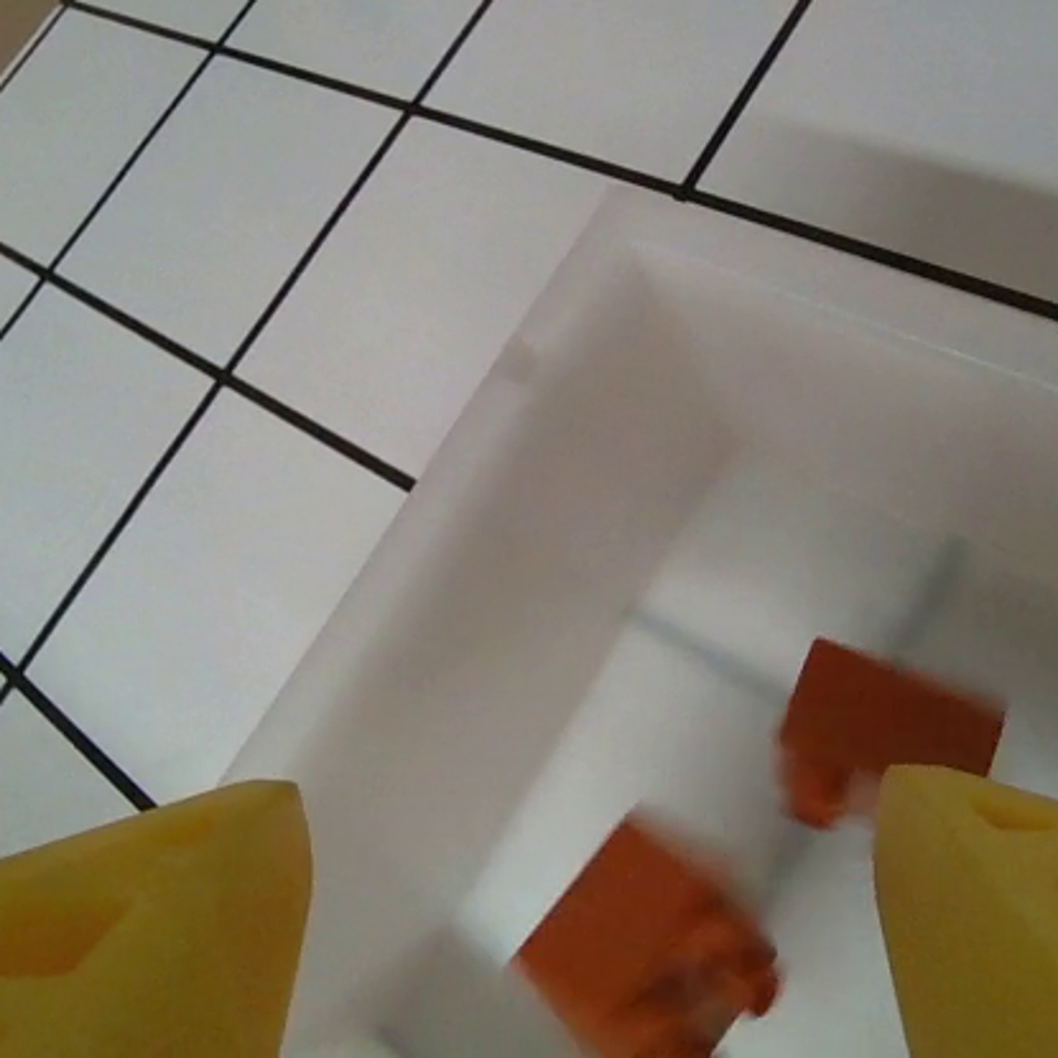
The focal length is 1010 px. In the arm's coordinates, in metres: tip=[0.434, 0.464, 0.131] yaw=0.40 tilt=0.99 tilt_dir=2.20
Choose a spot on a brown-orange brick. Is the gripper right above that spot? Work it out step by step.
Brown-orange brick: at (641, 957)
Going straight down, the gripper lands at: (785, 906)
Gap right in the image: about -0.017 m
Gap up in the image: about -0.009 m
Image right, in the arm's axes = (cos(yaw), sin(yaw)) = (cos(0.40), sin(0.40)) = (0.921, 0.389)
Image up, in the arm's axes = (-sin(yaw), cos(yaw)) = (-0.389, 0.921)
Move = gap right * image right + gap up * image up = -0.017 * (0.921, 0.389) + (-0.009) * (-0.389, 0.921) = (-0.012, -0.015) m
Target = tip + move = (0.434, 0.464) + (-0.012, -0.015) = (0.422, 0.449) m
Length of the move = sqrt((-0.012)^2 + (-0.015)^2) = 0.019 m
Lined up (within 0.02 m)? 0.019 < 0.02, so yes
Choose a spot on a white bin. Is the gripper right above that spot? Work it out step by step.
White bin: at (564, 498)
Going straight down, the gripper lands at: (785, 906)
Gap right in the image: about -0.021 m
Gap up in the image: about 0.061 m
Image right, in the arm's axes = (cos(yaw), sin(yaw)) = (cos(0.40), sin(0.40)) = (0.921, 0.389)
Image up, in the arm's axes = (-sin(yaw), cos(yaw)) = (-0.389, 0.921)
Move = gap right * image right + gap up * image up = -0.021 * (0.921, 0.389) + 0.061 * (-0.389, 0.921) = (-0.043, 0.048) m
Target = tip + move = (0.434, 0.464) + (-0.043, 0.048) = (0.391, 0.512) m
Length of the move = sqrt((-0.043)^2 + 0.048^2) = 0.064 m
Lined up (within 0.02 m)? 0.064 >= 0.02, so no
